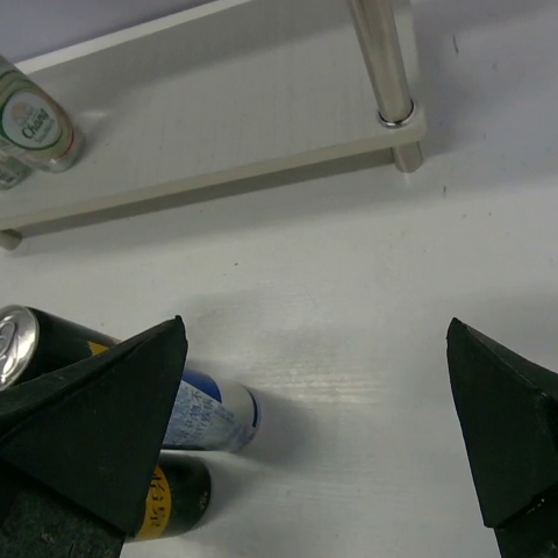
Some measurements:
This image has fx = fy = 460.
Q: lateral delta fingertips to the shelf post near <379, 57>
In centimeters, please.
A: right: 3.5 centimeters
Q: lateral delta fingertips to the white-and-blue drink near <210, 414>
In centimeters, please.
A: left: 7.1 centimeters
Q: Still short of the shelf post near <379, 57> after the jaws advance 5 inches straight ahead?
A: yes
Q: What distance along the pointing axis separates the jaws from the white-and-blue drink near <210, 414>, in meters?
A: 0.037 meters
